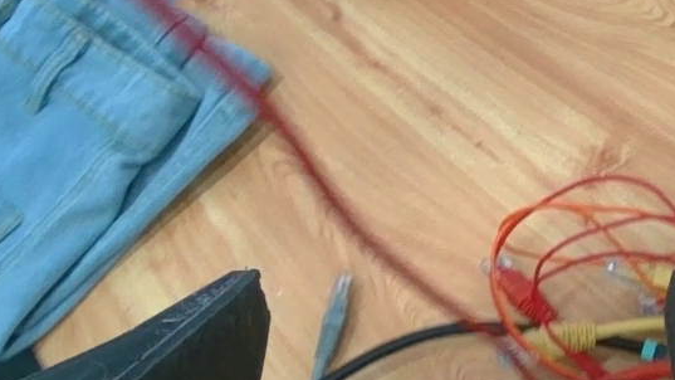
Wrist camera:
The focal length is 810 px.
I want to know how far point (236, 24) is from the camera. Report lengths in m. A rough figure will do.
Somewhere near 0.56 metres.

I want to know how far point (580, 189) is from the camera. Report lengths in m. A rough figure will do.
Somewhere near 0.40 metres.

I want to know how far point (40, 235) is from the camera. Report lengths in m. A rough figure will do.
Somewhere near 0.48 metres.

